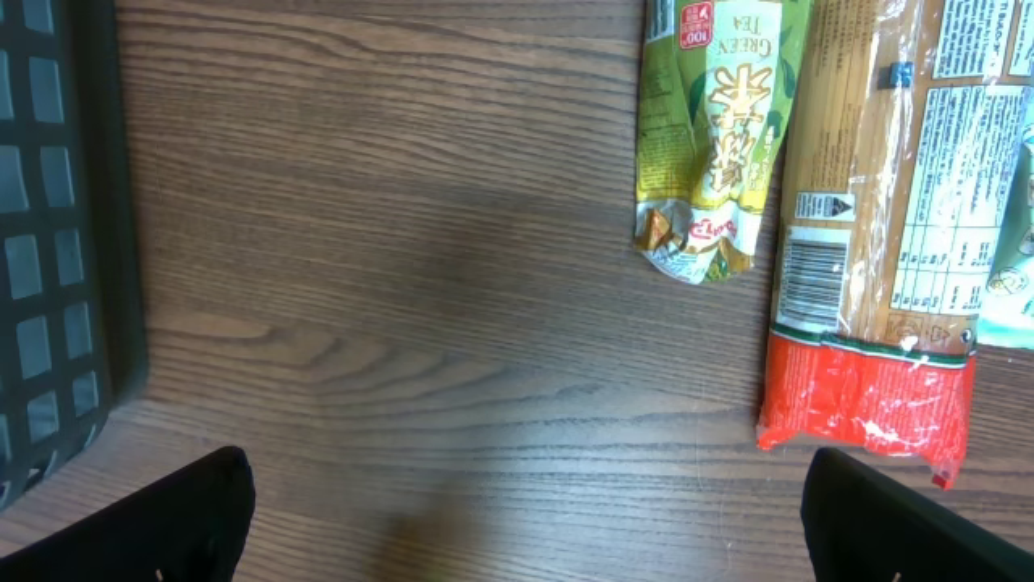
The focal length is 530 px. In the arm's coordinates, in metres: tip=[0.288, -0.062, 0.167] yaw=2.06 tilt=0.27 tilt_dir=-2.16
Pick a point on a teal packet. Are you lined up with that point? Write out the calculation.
Teal packet: pixel (1007, 316)
Going straight down, the gripper lands at: (561, 285)
Offset right in the image ≈ 0.184 m
Offset up in the image ≈ 0.002 m
Image right, in the arm's axes = (cos(yaw), sin(yaw)) = (cos(2.06), sin(2.06)) = (-0.470, 0.883)
Image up, in the arm's axes = (-sin(yaw), cos(yaw)) = (-0.883, -0.470)
Move = offset right × image right + offset up × image up = 0.184 × (-0.470, 0.883) + 0.002 × (-0.883, -0.470) = (-0.088, 0.162) m
Goal = tip + move = (0.288, -0.062) + (-0.088, 0.162) = (0.200, 0.100) m
Length of the move = √((-0.088)² + 0.162²) = 0.184 m
Lined up (within 0.02 m)? 0.184 ≥ 0.02, so no
